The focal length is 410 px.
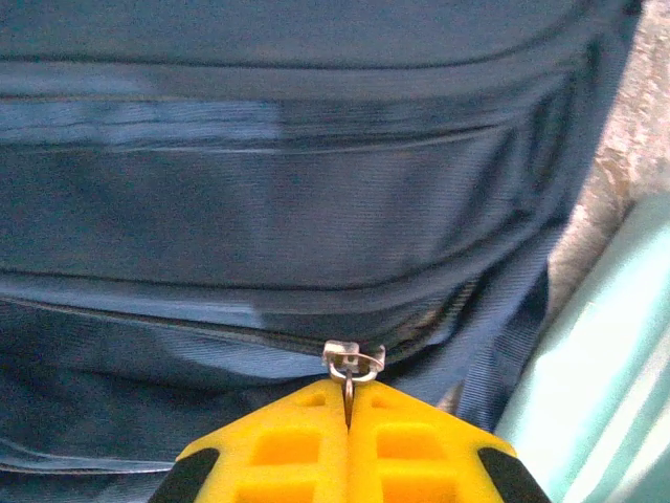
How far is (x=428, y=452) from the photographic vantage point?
0.071 m

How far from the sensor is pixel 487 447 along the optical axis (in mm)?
63

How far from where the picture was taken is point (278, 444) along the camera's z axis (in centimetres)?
7.2

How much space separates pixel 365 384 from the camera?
3.42 inches

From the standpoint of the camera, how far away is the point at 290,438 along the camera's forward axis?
0.072 m

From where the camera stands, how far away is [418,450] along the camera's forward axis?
72mm

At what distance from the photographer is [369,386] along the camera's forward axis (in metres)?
0.086

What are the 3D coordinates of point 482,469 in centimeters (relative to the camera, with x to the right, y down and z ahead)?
(2.1, 3.1, 5.7)

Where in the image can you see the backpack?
(314,189)

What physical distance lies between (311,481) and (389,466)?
0.038ft

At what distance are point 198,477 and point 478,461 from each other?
0.132ft

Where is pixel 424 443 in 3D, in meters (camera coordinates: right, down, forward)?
(0.016, 0.033, 0.071)

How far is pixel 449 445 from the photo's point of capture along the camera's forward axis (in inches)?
2.53
